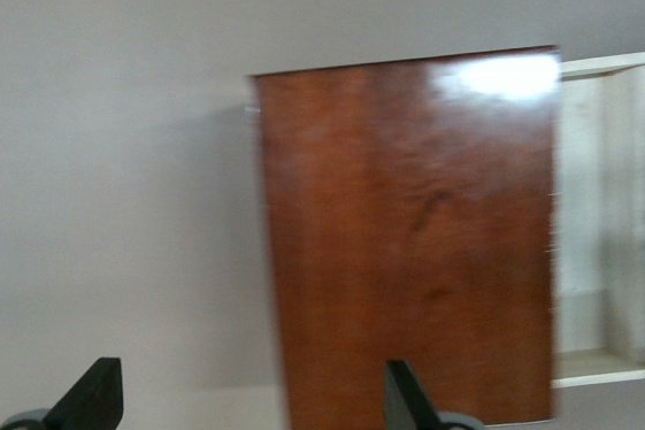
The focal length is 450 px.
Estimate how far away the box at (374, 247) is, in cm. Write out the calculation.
Physical span ≈ 25.1 cm
Endpoints: (270, 256), (550, 232)
Span in pixels = √((550 − 270)² + (256 − 232)²) = 281 px
Distance = focal length × physical span ÷ span in pixels = 450 × 25.1 ÷ 281 = 40.2 cm
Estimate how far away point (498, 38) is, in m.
0.56
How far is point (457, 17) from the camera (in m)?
0.56
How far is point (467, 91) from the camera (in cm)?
37.3
